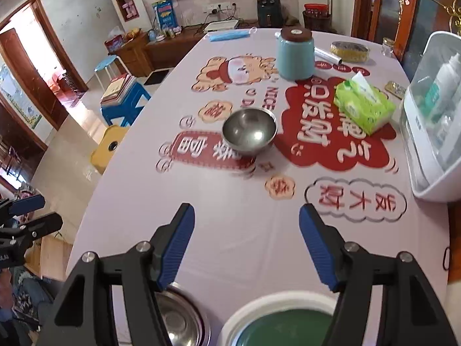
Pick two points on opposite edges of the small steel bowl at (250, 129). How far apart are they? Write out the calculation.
Real size ≈ 10.6 cm
Endpoints: (230, 146), (271, 112)
Apparent size = √((271 − 230)² + (146 − 112)²) = 53 px
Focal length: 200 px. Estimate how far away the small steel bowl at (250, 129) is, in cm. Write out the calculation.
Depth = focal length × real size ÷ apparent size = 200 × 10.6 ÷ 53 = 40.0 cm
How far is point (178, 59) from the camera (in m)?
1.997
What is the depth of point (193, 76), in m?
0.622
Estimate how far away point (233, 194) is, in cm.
37.2
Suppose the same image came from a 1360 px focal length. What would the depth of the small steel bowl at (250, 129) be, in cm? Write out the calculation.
Depth = focal length × real size ÷ apparent size = 1360 × 10.6 ÷ 53 = 272.0 cm
